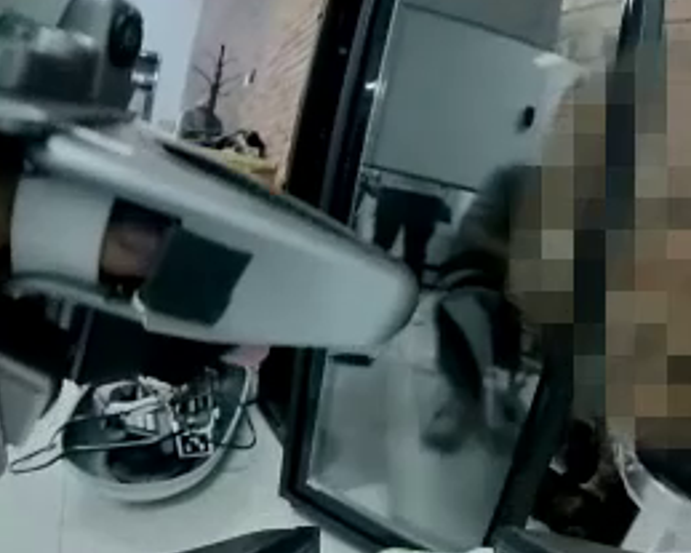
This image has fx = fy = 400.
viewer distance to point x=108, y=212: 3.0 inches
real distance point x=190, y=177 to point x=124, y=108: 2.6 inches
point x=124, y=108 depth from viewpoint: 4.9 inches
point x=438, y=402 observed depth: 20.2 inches
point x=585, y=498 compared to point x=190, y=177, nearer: point x=190, y=177
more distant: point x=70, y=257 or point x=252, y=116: point x=252, y=116
